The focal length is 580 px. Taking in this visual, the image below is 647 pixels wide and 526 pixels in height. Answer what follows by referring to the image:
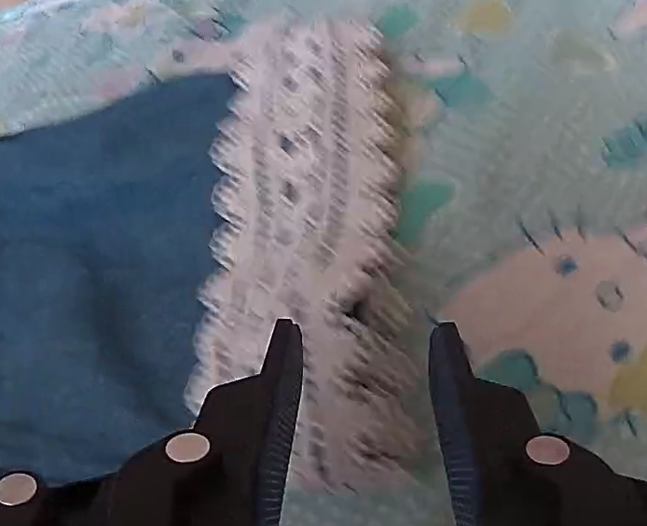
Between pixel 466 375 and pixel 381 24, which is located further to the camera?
pixel 381 24

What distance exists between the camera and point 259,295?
192mm

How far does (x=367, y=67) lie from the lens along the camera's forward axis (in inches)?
8.94

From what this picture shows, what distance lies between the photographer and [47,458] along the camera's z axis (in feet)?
0.651

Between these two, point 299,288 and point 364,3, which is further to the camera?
point 364,3

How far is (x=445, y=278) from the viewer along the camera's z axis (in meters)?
0.183

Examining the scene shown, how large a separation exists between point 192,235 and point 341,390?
96 millimetres

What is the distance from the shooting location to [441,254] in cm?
18.8

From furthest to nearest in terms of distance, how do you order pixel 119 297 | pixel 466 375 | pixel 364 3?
pixel 364 3, pixel 119 297, pixel 466 375

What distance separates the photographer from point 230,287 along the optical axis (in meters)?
0.200

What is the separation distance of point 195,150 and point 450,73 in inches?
4.70

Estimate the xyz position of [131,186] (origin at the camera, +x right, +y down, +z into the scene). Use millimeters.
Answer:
(-89, -34, 255)

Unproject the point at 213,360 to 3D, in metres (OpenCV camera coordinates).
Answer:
(-0.036, 0.033, 0.186)

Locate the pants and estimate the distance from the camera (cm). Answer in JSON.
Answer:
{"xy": [42, 275], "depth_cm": 24.3}

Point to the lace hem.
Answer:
(302, 182)

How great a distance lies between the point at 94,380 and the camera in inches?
8.02

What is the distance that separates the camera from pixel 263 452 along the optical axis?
85 millimetres

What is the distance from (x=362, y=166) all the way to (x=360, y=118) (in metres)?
0.024

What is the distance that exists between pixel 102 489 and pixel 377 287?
0.378 feet
